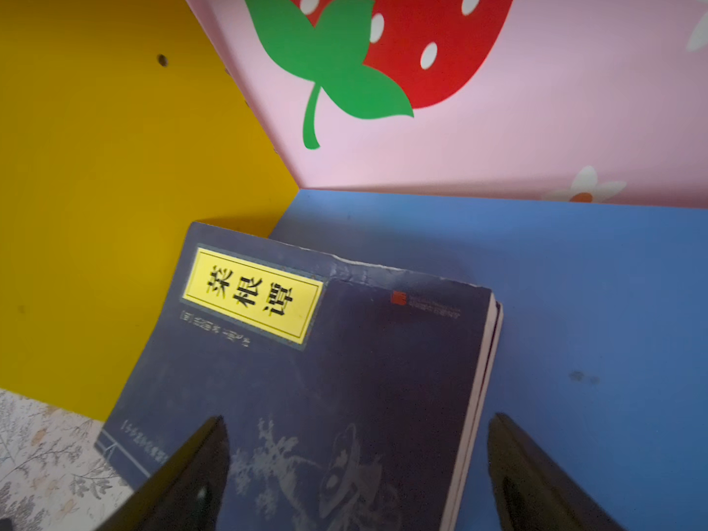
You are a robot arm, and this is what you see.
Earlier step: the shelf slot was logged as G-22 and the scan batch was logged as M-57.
Work out how far point (250,422) is from the camera's viewpoint. Answer in a sentence.
Answer:
The image puts point (250,422) at a depth of 154 millimetres.
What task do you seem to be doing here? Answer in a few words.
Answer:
Picking up or placing a book
Report the depth value at the yellow side panel at (44,189). Answer in a sentence.
Answer:
From the look of it, the yellow side panel at (44,189) is 154 millimetres from the camera.
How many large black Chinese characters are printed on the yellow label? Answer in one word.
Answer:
Three
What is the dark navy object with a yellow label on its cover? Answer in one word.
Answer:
Book
Point (199,121) is how far from the camera? Answer in a sentence.
Answer:
Point (199,121) is at a depth of 208 millimetres.
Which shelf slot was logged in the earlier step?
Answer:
The shelf slot was logged as G-22.
